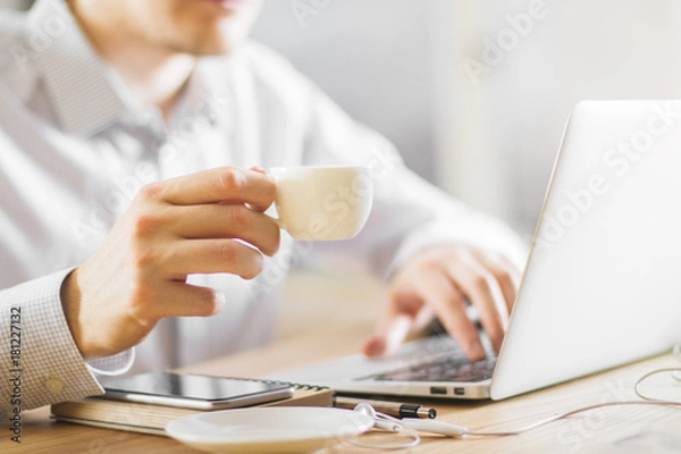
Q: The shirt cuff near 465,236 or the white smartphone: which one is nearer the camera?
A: The white smartphone
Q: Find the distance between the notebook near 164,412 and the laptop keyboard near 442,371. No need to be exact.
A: 22 cm
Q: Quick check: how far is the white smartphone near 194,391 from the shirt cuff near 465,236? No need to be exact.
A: 44 cm
